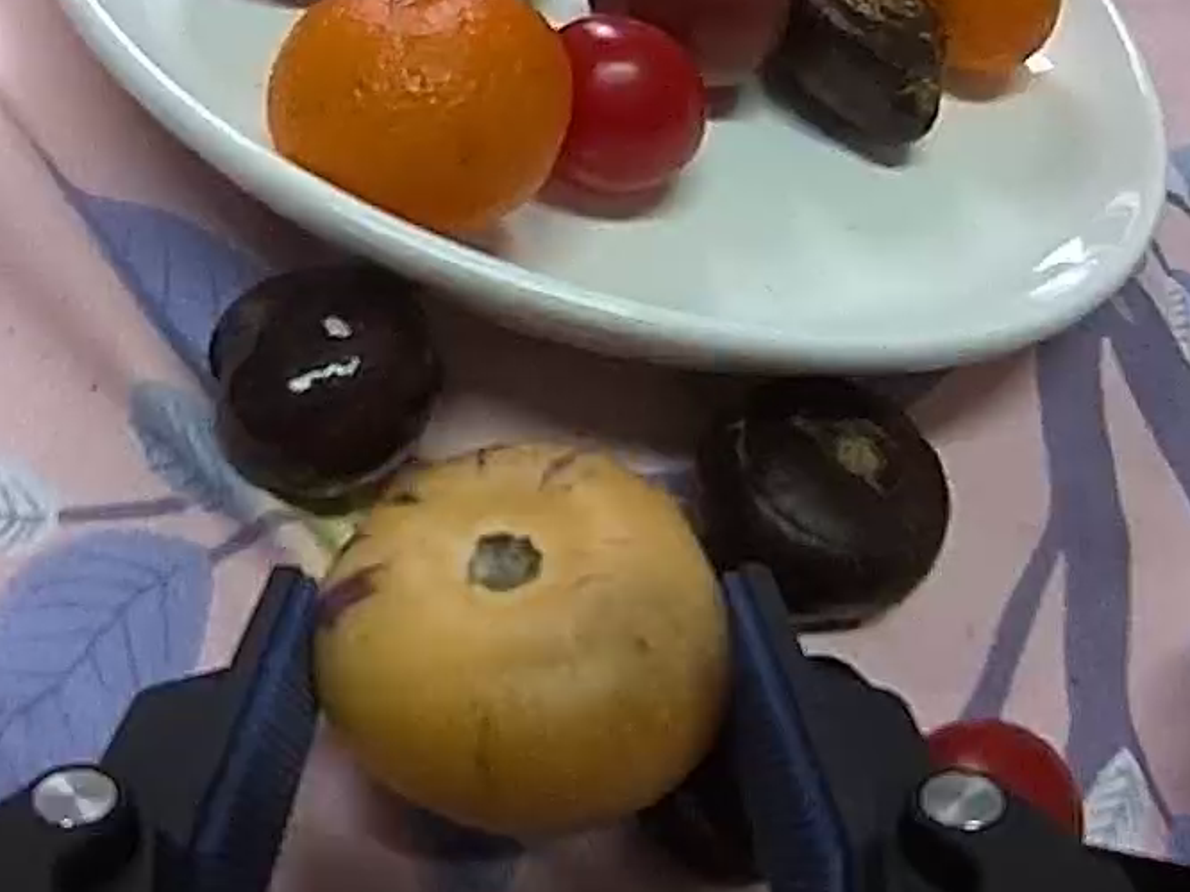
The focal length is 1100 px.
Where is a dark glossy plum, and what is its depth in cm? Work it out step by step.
Location: (320, 383)
Opposite edges: (309, 267), (347, 509)
Size in pixels = sqrt((347 - 309)^2 + (509 - 267)^2) = 245 px
Actual size ≈ 3.4 cm
Depth = focal length * actual size / size in pixels = 1100 * 3.4 / 245 = 15.3 cm
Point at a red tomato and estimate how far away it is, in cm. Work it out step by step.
Location: (628, 104)
Opposite edges: (622, 210), (637, 19)
Size in pixels = sqrt((637 - 622)^2 + (210 - 19)^2) = 192 px
Actual size ≈ 3.3 cm
Depth = focal length * actual size / size in pixels = 1100 * 3.3 / 192 = 18.9 cm
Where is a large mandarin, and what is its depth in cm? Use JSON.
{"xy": [420, 97], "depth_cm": 15.1}
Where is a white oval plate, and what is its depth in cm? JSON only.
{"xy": [874, 283], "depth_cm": 20.0}
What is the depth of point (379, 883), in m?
0.123
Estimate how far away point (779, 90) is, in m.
0.230
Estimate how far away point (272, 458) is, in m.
0.140
